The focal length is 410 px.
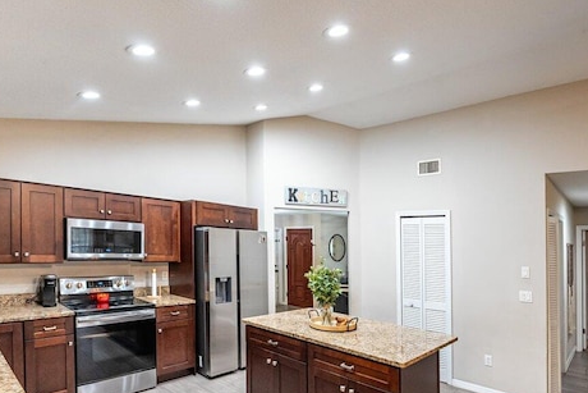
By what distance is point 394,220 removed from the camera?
5317 mm

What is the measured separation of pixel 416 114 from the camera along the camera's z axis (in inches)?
199

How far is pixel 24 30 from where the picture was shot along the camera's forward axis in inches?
96.6

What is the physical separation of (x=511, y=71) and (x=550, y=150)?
3.22 ft

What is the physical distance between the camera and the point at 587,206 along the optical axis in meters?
6.48

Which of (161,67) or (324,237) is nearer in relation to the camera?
(161,67)

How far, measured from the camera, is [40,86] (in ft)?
11.1

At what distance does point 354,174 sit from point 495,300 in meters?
2.44

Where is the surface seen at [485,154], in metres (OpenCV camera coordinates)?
(2.13, -0.47, 4.49)

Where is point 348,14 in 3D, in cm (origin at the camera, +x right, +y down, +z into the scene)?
(33, -108, 248)

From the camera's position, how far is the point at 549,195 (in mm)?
4169

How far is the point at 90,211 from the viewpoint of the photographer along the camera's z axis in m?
4.31

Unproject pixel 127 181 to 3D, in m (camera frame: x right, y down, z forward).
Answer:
(-1.97, -0.18, 4.95)

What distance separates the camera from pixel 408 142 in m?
5.25

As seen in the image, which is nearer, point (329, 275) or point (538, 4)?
point (538, 4)

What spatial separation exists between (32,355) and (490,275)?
177 inches

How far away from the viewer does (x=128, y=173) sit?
4969 millimetres

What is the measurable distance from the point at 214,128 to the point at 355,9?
347cm

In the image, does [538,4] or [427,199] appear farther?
[427,199]

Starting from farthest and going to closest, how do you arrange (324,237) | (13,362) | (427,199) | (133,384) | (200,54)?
(324,237) > (427,199) > (133,384) > (13,362) > (200,54)

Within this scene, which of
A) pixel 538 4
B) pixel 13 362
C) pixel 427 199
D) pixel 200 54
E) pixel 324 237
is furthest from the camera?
pixel 324 237

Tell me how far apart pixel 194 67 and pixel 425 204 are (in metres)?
3.17

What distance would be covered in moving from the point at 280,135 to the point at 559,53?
10.3 feet
